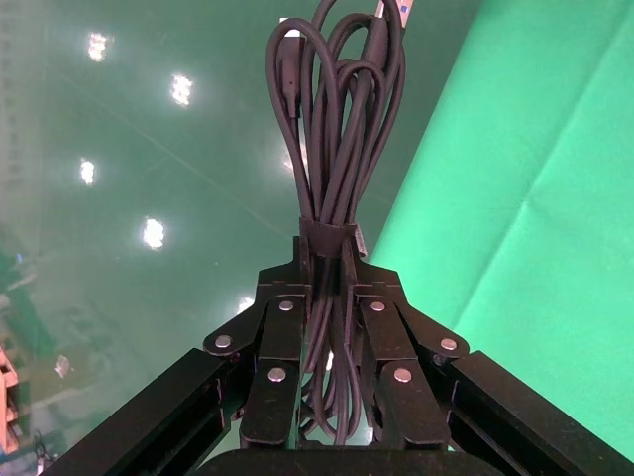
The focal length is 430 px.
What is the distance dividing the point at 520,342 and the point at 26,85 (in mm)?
1107

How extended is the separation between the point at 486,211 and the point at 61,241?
0.98 metres

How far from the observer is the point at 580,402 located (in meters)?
0.39

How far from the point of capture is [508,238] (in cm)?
39.3

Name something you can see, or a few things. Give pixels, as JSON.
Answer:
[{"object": "cable", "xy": [338, 119]}]

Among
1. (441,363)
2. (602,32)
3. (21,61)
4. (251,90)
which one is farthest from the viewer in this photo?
(21,61)

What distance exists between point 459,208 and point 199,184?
1.315 feet

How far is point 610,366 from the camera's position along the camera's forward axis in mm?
367

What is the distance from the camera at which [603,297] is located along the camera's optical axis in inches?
14.19

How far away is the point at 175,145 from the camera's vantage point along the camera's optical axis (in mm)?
671

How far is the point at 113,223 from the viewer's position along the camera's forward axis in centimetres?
84.0

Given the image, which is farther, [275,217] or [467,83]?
[275,217]

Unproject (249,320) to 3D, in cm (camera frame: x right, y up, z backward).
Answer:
(-1.9, -2.3, -11.7)

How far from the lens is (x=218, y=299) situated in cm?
68.4

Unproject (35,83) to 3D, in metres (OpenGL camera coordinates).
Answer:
(-0.622, 0.340, -0.924)

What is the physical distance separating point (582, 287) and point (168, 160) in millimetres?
588

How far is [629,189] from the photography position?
340mm

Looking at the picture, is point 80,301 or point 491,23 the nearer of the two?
point 491,23
